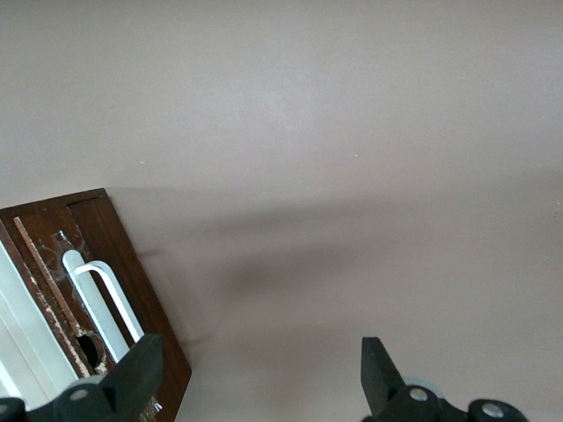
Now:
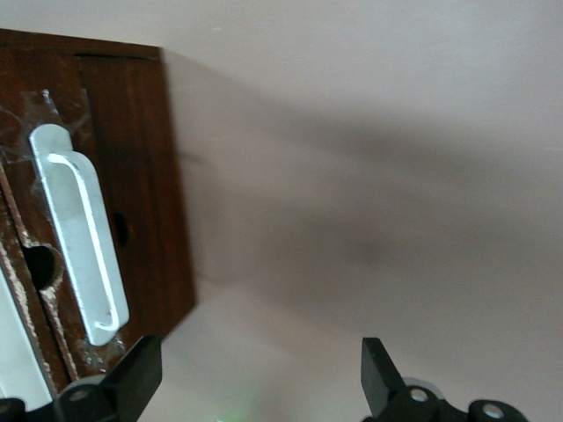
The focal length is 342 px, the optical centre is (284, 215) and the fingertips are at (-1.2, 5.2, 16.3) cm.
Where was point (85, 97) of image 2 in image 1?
[79, 230]
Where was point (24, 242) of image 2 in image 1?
[77, 332]
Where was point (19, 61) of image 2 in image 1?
[44, 217]
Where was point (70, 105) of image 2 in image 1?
[74, 236]
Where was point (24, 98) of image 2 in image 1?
[52, 238]
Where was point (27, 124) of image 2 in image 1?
[58, 253]
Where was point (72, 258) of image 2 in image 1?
[108, 337]
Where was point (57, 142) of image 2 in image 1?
[76, 260]
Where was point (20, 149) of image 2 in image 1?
[60, 269]
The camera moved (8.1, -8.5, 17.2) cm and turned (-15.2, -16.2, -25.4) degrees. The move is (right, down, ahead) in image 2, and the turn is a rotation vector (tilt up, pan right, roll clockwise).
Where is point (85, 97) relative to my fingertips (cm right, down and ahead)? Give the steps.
In image 1: (79, 230)
Lens distortion: small
With the camera's turn undone = (79, 230) rotated by (15.2, 16.2, 25.4) degrees = (216, 79)
Parallax in x = 216 - 85 = 131 px
Pixels from centre = 216 - 284 = -68 px
Depth = (focal length × move right - pixels from centre × move ahead) / parallax = (342 × 8.1 - (-68) × 17.2) / 131 = (2770.2 - (-1169.6)) / 131 = 3939.8 / 131 = 30.1 cm
Right of the camera ≈ -17.6 cm
Down from the camera ≈ -10.6 cm
From the fingertips = (right, down, depth) - fingertips = (-17.6, -10.6, 30.1) - (-1.2, 5.2, 16.3) = (-16.4, -15.8, 13.8) cm
If I closed now, would that point be between the fingertips? no
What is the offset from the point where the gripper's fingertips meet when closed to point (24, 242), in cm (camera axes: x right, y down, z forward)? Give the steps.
In image 1: (77, 332)
Lens distortion: small
With the camera's turn undone = (77, 332) rotated by (15.2, 16.2, 25.4) degrees = (187, 166)
Parallax in x = 187 - 24 = 163 px
Pixels from centre = 187 - 284 = -97 px
Depth = (focal length × move right - pixels from centre × move ahead) / parallax = (342 × 8.1 - (-97) × 17.2) / 163 = (2770.2 - (-1668.4)) / 163 = 4438.6 / 163 = 27.2 cm
Right of the camera ≈ -20.9 cm
Down from the camera ≈ 2.1 cm
From the fingertips = (right, down, depth) - fingertips = (-20.9, 2.1, 27.2) - (-1.2, 5.2, 16.3) = (-19.7, -3.1, 10.9) cm
If I closed now, would that point be between the fingertips? no
